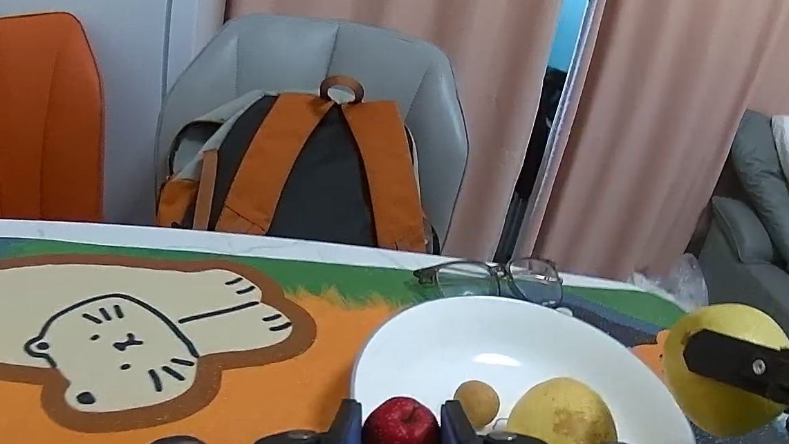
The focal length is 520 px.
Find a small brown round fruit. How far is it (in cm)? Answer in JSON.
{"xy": [478, 398], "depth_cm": 28.5}
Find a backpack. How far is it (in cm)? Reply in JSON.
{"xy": [290, 164], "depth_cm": 64.0}
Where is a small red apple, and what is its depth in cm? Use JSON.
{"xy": [402, 429], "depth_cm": 13.1}
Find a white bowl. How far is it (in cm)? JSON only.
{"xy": [513, 346], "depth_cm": 34.0}
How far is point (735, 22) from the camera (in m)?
1.362
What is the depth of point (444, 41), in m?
1.348
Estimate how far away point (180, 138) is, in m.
0.665
